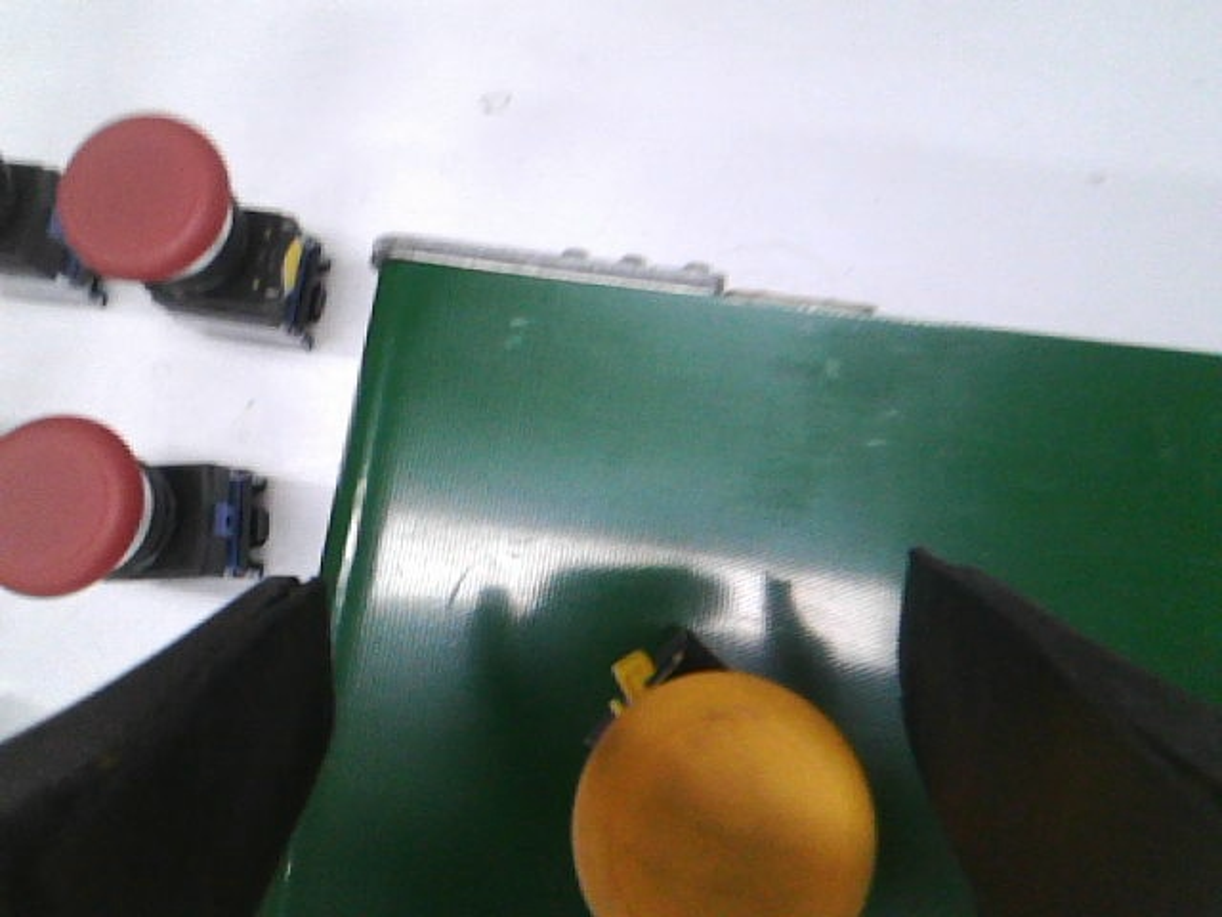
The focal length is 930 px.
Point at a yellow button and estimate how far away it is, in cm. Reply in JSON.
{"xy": [724, 812], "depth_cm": 12.6}
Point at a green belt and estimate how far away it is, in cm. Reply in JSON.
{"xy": [802, 497], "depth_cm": 19.8}
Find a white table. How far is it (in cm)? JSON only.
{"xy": [764, 134], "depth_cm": 28.7}
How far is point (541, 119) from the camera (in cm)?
29.1
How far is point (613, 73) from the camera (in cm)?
29.3
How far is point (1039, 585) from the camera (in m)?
0.192
